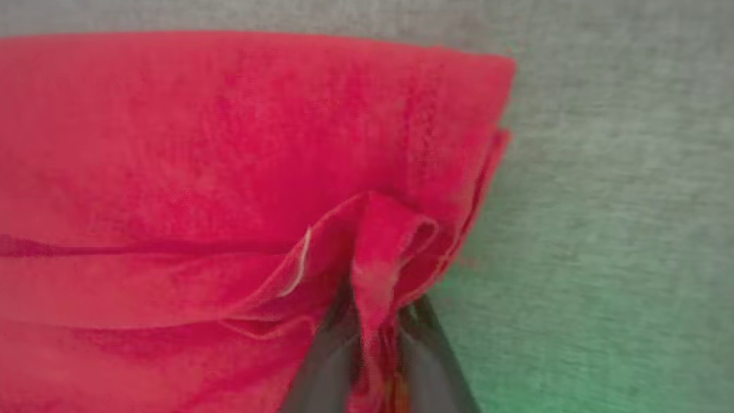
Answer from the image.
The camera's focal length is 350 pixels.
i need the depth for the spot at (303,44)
approx. 0.085 m
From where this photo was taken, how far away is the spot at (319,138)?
approx. 0.090 m
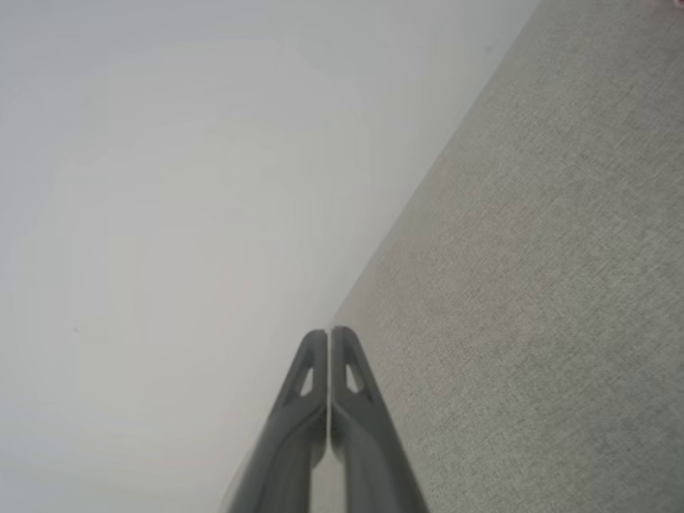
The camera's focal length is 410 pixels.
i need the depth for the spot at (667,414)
approx. 0.144 m
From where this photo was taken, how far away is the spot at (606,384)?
approx. 0.167 m
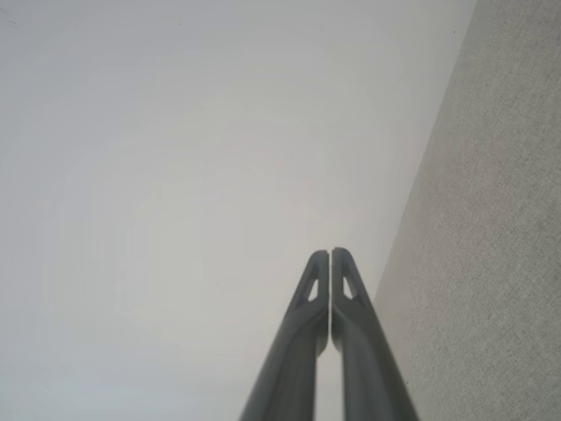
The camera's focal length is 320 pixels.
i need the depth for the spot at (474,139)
approx. 0.269 m
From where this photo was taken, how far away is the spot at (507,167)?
approx. 0.211 m
